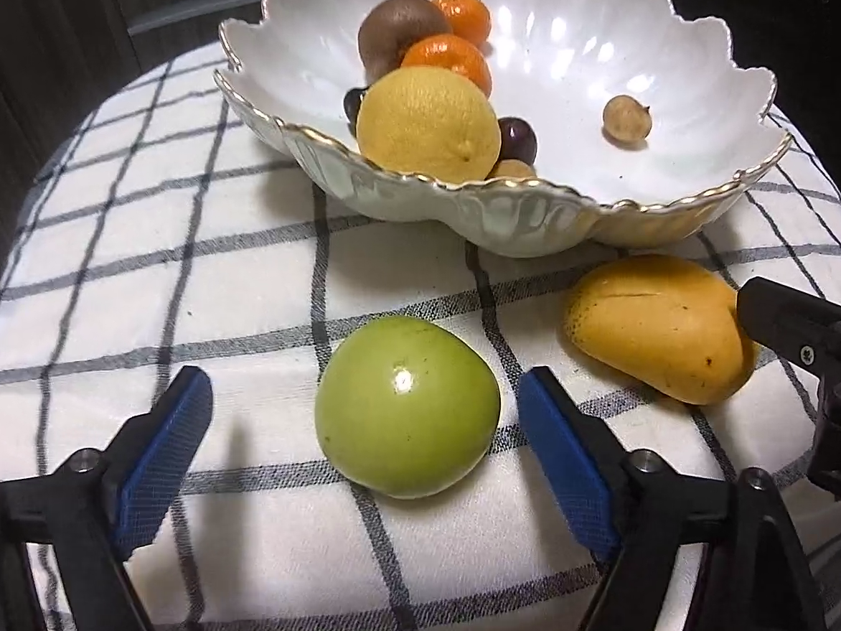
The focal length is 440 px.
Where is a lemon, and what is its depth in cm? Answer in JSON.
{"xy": [423, 119], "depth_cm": 14.5}
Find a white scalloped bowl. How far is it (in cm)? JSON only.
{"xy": [575, 41], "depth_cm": 26.1}
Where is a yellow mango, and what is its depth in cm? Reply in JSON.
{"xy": [654, 316], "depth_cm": 11.4}
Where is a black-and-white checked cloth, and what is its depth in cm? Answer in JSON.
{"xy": [168, 242], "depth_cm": 19.4}
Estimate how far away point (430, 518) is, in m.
0.110
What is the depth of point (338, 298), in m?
0.166
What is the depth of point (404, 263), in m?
0.175
